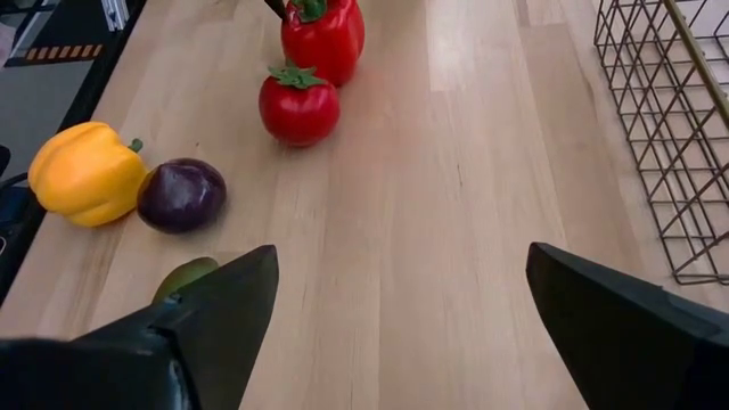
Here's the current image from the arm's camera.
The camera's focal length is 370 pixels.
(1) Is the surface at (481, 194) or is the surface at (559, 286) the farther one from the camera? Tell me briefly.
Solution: That's the surface at (481, 194).
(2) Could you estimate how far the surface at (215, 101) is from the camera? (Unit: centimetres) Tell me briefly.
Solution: Estimated at 40.2 cm.
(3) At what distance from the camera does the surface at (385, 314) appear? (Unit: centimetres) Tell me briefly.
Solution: Close to 27.3 cm.
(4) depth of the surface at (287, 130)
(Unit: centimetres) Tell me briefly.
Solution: It's about 31.3 cm away.
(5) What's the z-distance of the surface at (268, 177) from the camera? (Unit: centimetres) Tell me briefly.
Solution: The camera is 34.4 cm from the surface at (268, 177).
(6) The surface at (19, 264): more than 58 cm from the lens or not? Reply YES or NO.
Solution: NO.
